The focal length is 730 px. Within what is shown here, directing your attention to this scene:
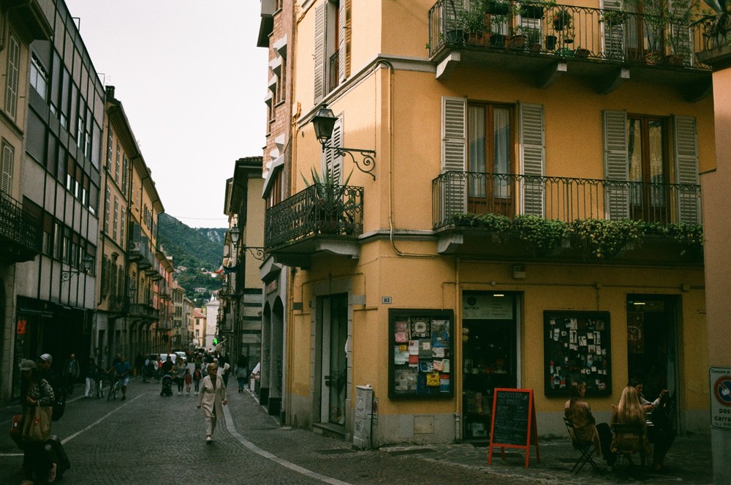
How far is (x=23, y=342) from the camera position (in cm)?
2461

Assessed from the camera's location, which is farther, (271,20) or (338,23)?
(271,20)

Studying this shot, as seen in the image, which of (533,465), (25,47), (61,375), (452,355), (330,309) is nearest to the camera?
(533,465)

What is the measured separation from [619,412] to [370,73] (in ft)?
26.5

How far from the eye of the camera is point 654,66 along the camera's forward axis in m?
14.7

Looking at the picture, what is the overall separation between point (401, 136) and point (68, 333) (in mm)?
23750

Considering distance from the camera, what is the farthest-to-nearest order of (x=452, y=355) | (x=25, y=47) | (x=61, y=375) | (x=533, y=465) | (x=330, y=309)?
(x=61, y=375)
(x=25, y=47)
(x=330, y=309)
(x=452, y=355)
(x=533, y=465)

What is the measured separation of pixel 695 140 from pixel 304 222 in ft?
28.4

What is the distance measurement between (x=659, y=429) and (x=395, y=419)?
4702 millimetres

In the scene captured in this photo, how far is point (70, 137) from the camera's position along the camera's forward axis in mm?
29922

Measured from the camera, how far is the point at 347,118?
16.1m

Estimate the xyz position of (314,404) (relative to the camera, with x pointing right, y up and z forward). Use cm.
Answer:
(-118, -374, 1684)

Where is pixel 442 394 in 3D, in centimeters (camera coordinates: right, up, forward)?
(147, -290, 1386)

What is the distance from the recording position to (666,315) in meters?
15.7

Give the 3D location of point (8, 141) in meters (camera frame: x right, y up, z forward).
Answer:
(-10.83, 3.06, 22.08)

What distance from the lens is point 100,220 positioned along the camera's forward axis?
37.4 metres

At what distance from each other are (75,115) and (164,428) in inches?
696

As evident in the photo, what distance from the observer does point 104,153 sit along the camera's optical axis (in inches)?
1527

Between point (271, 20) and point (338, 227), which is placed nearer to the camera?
point (338, 227)

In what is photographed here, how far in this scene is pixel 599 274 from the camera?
15.1 m

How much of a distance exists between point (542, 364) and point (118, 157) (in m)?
35.4

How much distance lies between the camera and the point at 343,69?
16641 millimetres

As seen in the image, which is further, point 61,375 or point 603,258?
point 61,375
